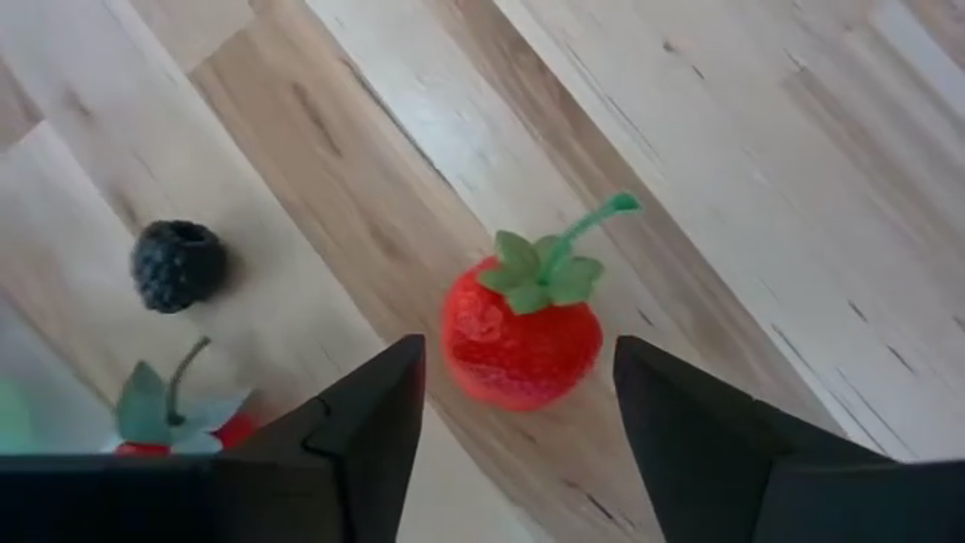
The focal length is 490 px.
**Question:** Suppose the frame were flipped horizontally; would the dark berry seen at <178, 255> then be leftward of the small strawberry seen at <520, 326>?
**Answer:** no

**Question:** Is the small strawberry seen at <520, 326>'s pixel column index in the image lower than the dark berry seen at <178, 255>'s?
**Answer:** no

